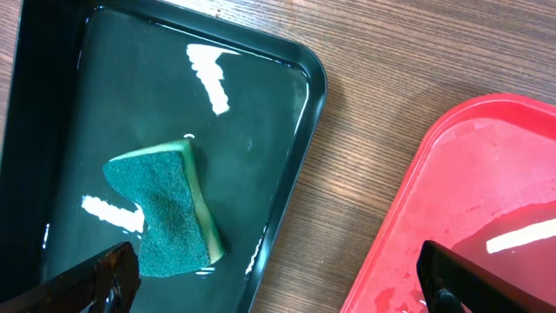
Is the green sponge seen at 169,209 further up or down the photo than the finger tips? up
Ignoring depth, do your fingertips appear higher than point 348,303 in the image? yes
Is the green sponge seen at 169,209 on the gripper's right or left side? left
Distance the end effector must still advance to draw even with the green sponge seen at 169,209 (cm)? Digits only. 8.6
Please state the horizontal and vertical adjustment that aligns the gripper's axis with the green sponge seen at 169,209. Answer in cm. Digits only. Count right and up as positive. -7.4, -4.4
